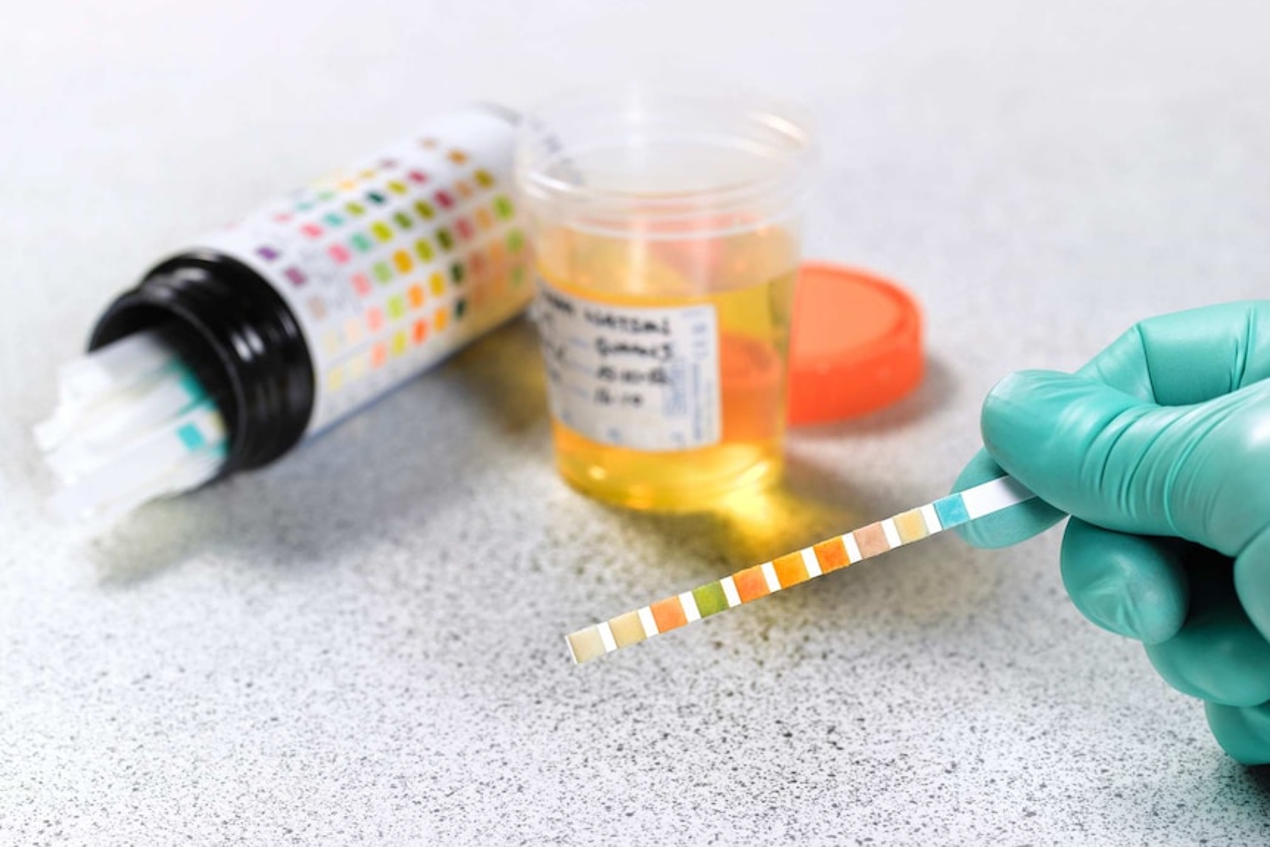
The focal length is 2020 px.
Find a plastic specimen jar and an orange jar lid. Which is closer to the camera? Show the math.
Plastic specimen jar: at (666, 286), depth: about 38.7 cm
Orange jar lid: at (850, 343), depth: about 43.6 cm
Comparison: 38.7 < 43.6
Closer: plastic specimen jar
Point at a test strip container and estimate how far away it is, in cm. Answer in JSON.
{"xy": [298, 314], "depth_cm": 40.5}
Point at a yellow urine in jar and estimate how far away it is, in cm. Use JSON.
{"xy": [741, 357], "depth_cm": 39.3}
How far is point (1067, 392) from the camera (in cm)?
31.2
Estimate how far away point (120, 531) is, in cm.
40.4
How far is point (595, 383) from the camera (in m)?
0.39
